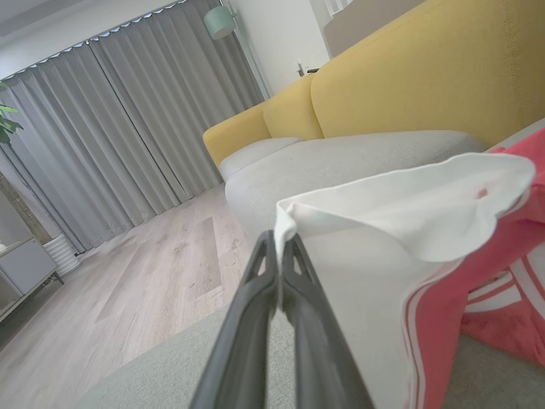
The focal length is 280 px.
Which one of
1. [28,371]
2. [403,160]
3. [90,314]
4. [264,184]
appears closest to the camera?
[403,160]

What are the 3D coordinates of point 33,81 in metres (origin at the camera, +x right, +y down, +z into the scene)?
(-2.501, -1.289, 2.891)

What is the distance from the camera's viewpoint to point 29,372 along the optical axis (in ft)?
3.978

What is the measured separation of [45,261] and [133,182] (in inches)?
50.85

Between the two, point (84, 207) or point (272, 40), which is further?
point (84, 207)

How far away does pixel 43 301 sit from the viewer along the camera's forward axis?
2135mm

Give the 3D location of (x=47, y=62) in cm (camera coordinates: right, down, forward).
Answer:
(-234.8, -148.2, 289.3)

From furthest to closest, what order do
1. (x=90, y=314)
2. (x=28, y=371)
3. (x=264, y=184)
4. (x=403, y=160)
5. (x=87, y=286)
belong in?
1. (x=87, y=286)
2. (x=90, y=314)
3. (x=28, y=371)
4. (x=264, y=184)
5. (x=403, y=160)

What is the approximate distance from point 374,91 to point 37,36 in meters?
3.534

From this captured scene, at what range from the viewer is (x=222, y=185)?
3390 mm

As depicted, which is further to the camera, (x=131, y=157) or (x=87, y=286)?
(x=131, y=157)

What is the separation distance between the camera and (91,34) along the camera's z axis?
2.915 metres

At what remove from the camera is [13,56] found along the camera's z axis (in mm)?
2790

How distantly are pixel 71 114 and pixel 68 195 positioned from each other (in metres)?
0.899

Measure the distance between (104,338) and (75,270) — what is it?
183.0cm

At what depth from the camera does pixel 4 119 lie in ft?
7.737

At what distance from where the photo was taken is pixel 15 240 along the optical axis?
2491mm

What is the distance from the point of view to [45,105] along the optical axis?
9.708ft

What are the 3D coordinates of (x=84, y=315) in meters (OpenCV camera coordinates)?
(-1.074, 0.633, 1.548)

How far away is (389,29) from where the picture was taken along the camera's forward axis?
0.891 m

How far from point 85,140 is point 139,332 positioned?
2790 millimetres

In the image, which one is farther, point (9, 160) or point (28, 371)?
point (9, 160)

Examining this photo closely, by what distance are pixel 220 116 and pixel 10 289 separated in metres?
2.549
